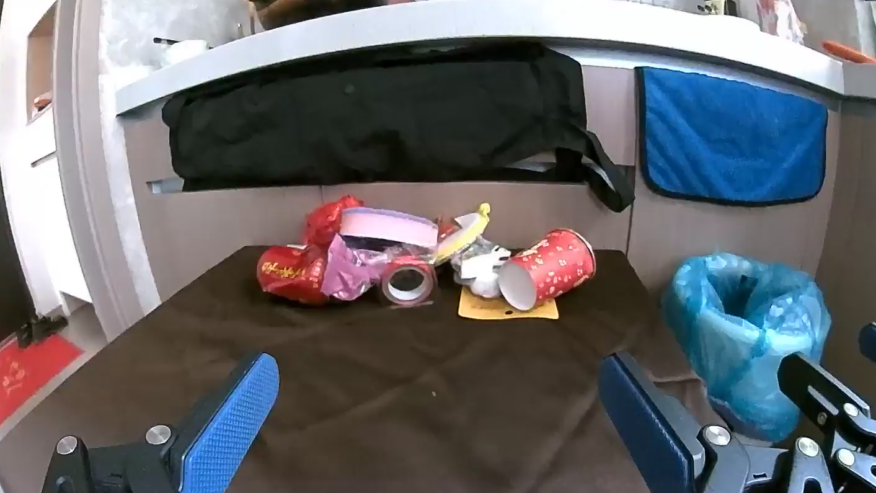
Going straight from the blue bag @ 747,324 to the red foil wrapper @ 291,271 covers 48.0 cm.
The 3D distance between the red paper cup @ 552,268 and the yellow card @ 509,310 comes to 6.1 cm.
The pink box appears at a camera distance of 39.3 cm.
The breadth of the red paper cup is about 5.4 cm.
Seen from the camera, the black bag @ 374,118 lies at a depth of 47.6 cm.
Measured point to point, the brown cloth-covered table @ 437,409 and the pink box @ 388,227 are 20.0 cm apart.
